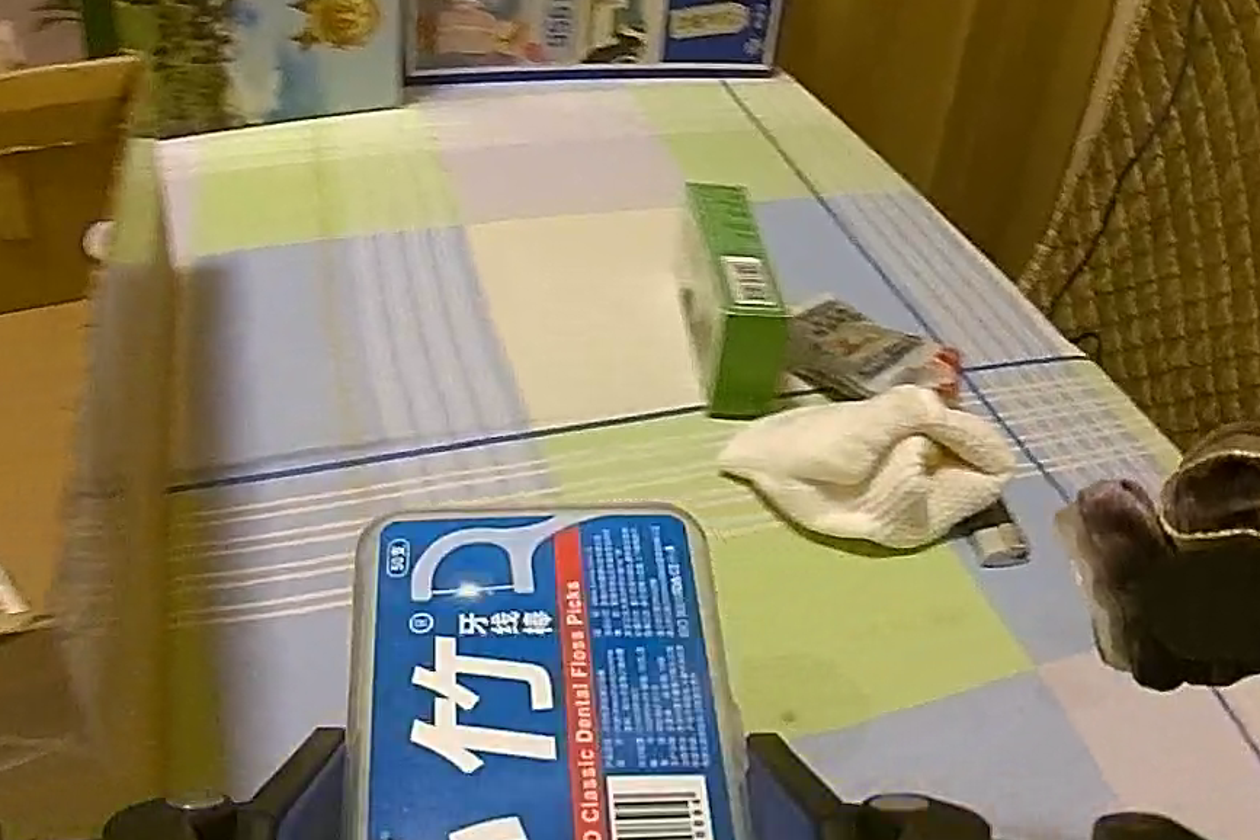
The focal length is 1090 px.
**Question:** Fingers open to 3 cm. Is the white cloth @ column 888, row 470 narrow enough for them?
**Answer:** No

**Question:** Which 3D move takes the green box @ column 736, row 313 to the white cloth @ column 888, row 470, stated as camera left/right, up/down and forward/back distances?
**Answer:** 5.5 cm right; 6.6 cm down; 3.5 cm back

